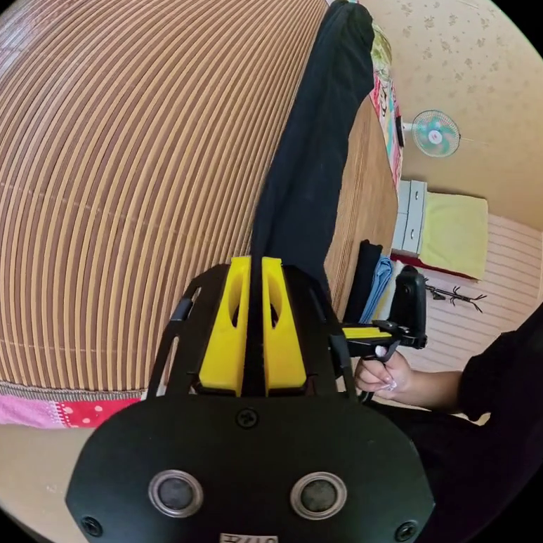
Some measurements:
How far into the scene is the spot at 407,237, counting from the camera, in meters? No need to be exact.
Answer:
2.38 m
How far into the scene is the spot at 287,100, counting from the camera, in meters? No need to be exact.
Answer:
0.27 m
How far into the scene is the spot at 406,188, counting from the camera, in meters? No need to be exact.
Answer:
2.30 m
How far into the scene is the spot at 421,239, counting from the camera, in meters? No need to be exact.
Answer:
2.27 m
